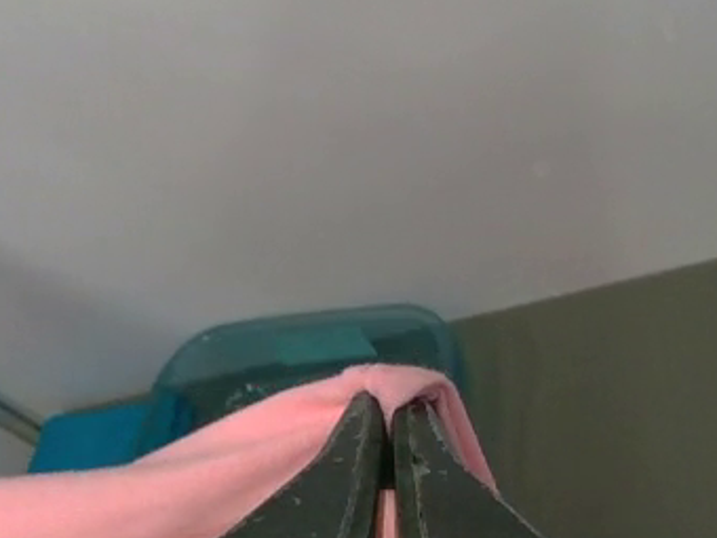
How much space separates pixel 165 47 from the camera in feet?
2.090

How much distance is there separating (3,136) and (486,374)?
48.6 cm

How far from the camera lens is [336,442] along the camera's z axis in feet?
0.378

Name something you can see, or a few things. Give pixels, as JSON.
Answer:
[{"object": "dark teal see-through tub", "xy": [308, 353]}]

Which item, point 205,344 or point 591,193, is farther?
point 205,344

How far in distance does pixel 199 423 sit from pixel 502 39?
0.559 metres

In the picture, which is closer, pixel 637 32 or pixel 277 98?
pixel 637 32

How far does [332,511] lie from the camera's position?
9.0 cm

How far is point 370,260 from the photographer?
809 mm

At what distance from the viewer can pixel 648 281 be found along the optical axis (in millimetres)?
774

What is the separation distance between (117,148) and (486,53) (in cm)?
32.7

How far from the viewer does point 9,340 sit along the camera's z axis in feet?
3.242

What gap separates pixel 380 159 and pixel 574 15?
7.95 inches

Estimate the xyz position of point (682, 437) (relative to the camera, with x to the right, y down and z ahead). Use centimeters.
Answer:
(26.9, 14.0, 66.5)

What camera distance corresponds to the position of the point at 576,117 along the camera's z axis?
2.124 feet

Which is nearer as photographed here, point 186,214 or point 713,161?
point 713,161

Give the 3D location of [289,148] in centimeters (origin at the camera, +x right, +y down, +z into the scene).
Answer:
(-5.7, -10.1, 70.5)

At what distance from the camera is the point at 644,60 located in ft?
1.966
